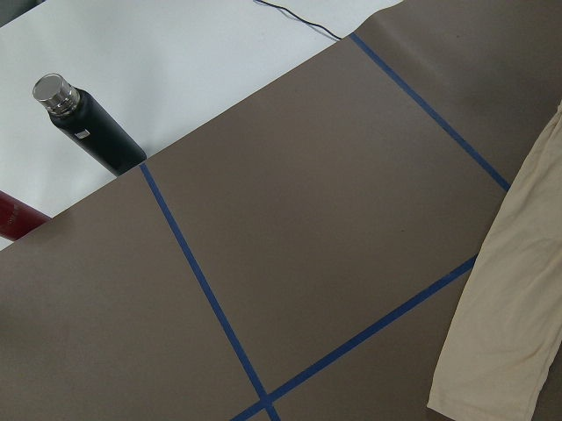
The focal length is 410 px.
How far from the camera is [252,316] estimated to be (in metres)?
0.53

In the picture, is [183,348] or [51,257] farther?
[51,257]

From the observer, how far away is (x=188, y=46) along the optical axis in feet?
2.86

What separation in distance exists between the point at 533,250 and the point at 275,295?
1.050ft

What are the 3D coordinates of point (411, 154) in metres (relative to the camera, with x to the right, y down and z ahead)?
(0.181, -0.081, 0.570)

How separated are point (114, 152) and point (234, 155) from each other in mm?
228

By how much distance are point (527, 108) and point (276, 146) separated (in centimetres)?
35.5

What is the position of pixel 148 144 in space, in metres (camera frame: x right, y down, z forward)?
(-0.257, -0.133, 0.791)

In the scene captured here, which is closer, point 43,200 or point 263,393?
point 263,393

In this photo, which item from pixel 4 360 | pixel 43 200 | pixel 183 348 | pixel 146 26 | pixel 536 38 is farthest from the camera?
pixel 146 26

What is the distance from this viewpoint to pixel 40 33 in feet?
3.21

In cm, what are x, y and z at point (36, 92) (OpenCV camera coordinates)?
(-35.9, -17.7, 59.7)

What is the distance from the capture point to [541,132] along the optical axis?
547 millimetres

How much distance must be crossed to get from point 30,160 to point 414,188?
75.1 cm

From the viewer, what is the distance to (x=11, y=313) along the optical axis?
588 mm

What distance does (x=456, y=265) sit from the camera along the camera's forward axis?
504mm

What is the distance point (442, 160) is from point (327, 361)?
308 mm

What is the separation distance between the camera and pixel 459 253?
1.668 ft

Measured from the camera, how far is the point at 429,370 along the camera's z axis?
0.47 m

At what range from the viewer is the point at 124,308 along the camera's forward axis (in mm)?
561

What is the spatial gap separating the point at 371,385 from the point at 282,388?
105 millimetres

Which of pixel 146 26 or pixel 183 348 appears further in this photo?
pixel 146 26

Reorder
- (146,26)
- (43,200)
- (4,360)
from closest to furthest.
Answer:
(4,360)
(43,200)
(146,26)
